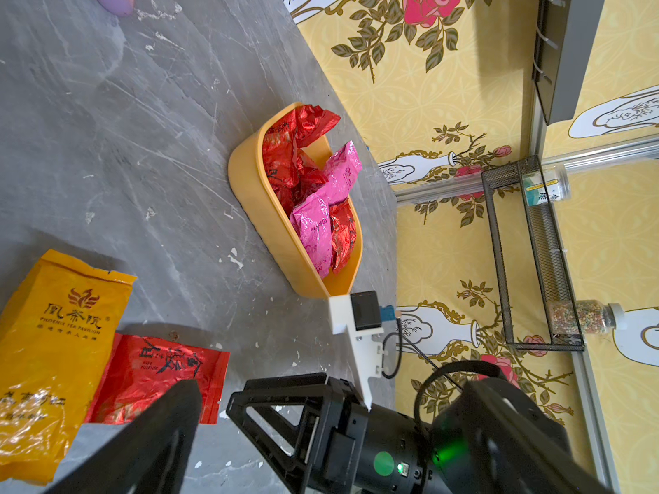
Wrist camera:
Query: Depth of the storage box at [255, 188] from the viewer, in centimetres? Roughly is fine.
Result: 29 centimetres
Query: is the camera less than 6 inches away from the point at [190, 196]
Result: No
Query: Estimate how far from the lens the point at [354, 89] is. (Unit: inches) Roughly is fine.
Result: 25 inches
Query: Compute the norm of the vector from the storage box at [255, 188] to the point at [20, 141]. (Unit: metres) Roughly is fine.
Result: 0.17 metres
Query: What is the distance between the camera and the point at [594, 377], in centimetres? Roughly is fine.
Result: 60 centimetres
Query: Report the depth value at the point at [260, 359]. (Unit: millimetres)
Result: 334 millimetres
